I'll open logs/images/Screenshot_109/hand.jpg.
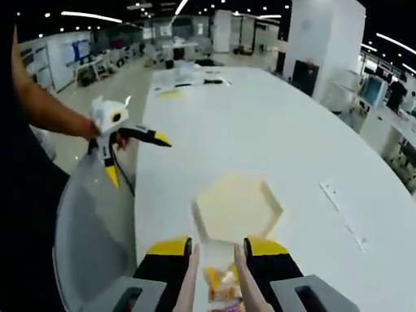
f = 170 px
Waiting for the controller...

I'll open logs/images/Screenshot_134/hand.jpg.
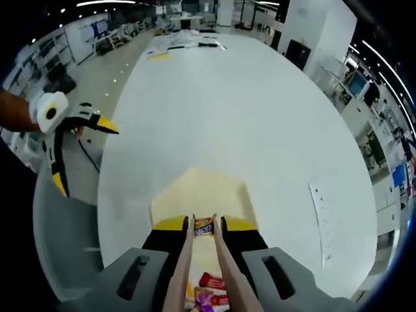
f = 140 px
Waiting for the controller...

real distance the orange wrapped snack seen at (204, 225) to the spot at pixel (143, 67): 79.7 centimeters
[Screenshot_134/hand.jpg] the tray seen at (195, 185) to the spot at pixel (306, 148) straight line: 37.5 centimeters
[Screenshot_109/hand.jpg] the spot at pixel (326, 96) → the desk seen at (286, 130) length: 248.2 centimeters
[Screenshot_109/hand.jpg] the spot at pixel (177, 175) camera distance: 52.4 centimeters
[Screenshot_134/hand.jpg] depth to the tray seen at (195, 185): 29.3 centimeters
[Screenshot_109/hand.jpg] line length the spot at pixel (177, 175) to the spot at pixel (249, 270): 46.9 centimeters
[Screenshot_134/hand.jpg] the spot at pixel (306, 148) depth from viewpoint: 37.2 centimeters
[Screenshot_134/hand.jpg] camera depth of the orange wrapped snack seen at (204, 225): 10.8 centimeters
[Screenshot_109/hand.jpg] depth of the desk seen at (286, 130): 74.0 centimeters
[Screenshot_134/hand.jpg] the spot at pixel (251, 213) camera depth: 25.2 centimeters
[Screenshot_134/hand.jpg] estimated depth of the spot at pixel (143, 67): 58.0 centimeters
